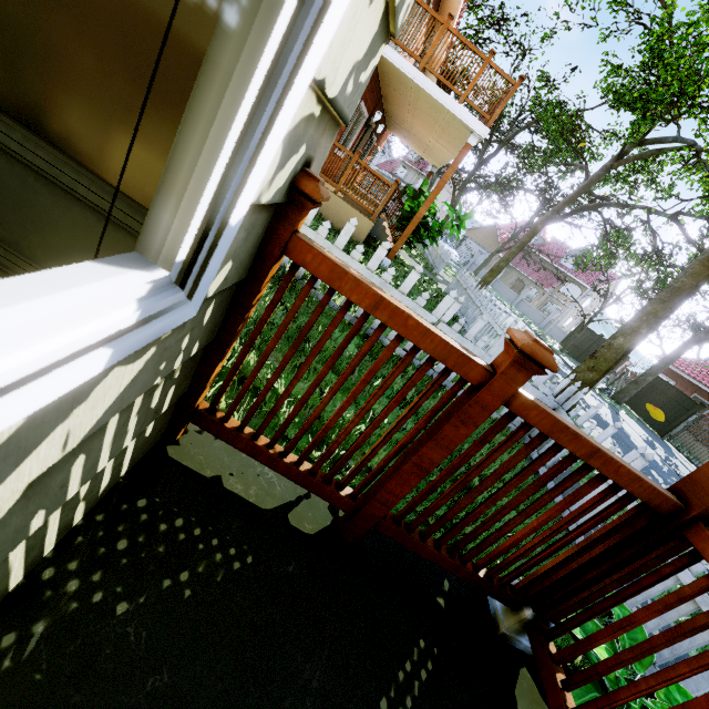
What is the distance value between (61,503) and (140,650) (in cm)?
43

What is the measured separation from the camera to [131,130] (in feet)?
3.50

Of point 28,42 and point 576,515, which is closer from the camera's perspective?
point 28,42

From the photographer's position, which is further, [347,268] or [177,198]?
[347,268]

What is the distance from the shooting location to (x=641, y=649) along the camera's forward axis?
3.89ft

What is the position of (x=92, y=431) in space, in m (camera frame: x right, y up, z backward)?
(-0.52, -0.15, -0.70)

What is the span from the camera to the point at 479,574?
1528 mm

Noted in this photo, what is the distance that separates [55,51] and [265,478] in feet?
5.05

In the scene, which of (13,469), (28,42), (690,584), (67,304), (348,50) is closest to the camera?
(67,304)

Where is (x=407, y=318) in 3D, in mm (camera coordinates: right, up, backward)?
(161, 110, -1088)

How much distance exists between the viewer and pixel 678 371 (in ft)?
84.1

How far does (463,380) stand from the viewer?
1.17 metres

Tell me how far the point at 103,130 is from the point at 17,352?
3.34ft

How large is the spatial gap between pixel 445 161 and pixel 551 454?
1480 centimetres

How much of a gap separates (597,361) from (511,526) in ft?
26.9

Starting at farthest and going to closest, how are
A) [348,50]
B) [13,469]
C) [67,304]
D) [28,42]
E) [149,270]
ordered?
[28,42]
[348,50]
[149,270]
[13,469]
[67,304]

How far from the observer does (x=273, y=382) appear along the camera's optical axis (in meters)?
1.26

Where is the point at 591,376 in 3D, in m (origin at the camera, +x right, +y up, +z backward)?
(5.38, -0.49, -8.07)

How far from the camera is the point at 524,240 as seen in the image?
17938mm

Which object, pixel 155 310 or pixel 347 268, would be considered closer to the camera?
pixel 155 310

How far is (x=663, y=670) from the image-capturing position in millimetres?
1113

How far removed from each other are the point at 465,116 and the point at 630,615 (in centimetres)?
907

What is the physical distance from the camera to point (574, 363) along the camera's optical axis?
24.6 metres
